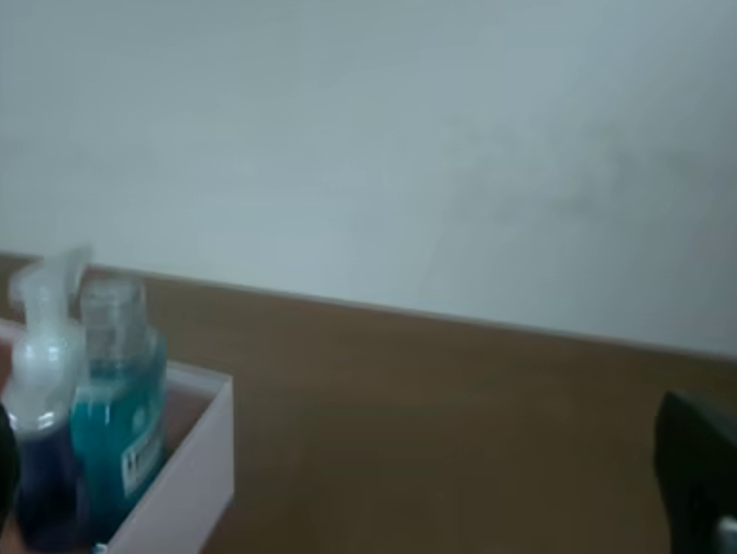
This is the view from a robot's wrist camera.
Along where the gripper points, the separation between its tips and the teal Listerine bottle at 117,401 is 17.0 centimetres.
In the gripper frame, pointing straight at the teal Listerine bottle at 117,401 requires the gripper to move down.
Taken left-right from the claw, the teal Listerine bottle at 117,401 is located 10.0 centimetres left.
